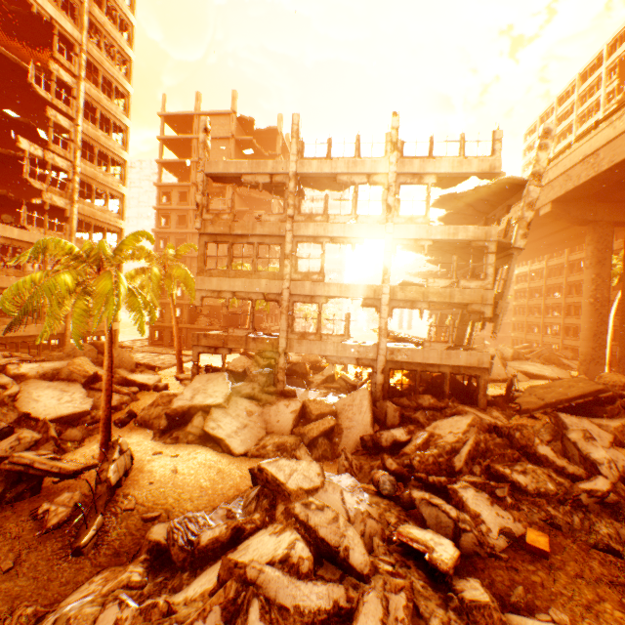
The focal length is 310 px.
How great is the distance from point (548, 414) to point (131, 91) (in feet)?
125

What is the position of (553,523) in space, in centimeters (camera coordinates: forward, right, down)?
(754, 581, 510)

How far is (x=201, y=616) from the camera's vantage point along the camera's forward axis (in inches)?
159

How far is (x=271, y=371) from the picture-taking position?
1680cm

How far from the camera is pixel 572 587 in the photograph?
5.89m

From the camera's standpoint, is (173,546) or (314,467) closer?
(173,546)

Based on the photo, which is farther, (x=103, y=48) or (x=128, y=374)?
(x=103, y=48)

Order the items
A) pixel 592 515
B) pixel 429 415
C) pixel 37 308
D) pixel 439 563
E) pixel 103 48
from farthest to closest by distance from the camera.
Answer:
1. pixel 103 48
2. pixel 429 415
3. pixel 37 308
4. pixel 592 515
5. pixel 439 563

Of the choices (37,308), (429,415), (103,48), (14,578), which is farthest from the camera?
(103,48)

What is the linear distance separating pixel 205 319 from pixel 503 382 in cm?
3368

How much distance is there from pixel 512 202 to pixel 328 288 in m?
11.1

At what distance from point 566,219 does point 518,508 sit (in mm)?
28018

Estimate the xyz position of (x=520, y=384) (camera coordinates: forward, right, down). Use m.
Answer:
(24.47, 16.33, 5.62)

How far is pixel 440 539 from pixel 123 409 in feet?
53.3

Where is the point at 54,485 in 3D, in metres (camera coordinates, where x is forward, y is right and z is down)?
(9.85, -8.14, 5.46)

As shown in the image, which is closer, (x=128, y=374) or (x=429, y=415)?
(x=429, y=415)

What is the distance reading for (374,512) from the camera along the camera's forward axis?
7.61 metres

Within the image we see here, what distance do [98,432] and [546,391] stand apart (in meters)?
21.4

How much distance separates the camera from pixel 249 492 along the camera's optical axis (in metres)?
8.92

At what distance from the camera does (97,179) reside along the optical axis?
24.8 m

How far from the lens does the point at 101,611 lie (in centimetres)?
514

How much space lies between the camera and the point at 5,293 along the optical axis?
36.6 ft

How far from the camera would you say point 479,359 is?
14820mm
